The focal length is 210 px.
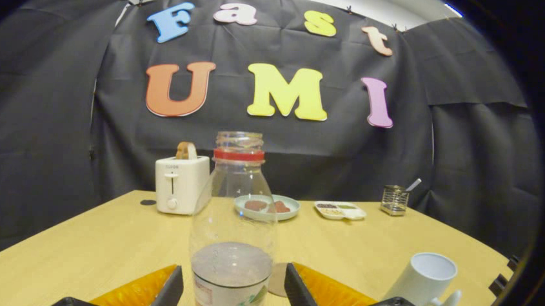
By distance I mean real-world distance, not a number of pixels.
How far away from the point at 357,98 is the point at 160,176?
0.895 meters

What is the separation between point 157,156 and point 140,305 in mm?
801

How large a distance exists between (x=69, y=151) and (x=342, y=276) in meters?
1.003

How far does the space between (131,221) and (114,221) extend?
1.84 inches

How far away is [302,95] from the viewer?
875 millimetres

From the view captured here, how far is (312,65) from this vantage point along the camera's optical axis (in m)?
0.896

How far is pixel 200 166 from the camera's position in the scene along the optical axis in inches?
21.92

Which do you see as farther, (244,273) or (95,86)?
(95,86)

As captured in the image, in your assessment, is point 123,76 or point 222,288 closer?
point 222,288

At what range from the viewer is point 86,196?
60.2 centimetres

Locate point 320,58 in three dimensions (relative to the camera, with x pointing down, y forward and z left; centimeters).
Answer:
(-53.8, 90.6, -25.8)

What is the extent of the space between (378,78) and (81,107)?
1.423 metres

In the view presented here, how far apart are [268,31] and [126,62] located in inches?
27.97

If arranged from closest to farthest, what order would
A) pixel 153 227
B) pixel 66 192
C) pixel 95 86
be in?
pixel 153 227
pixel 66 192
pixel 95 86

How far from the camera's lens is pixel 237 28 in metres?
0.849

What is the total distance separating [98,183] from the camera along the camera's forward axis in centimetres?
67.9

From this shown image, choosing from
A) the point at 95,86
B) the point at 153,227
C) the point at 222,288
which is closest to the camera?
the point at 222,288

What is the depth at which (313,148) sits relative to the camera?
2.814 ft

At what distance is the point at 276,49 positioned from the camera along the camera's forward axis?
873 millimetres

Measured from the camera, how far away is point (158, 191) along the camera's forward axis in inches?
18.69

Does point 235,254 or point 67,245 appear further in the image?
point 67,245

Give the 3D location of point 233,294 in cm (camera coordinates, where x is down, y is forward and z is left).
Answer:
(10.3, 10.0, 2.1)

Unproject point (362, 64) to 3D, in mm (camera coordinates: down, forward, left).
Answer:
(-554, 924, -499)
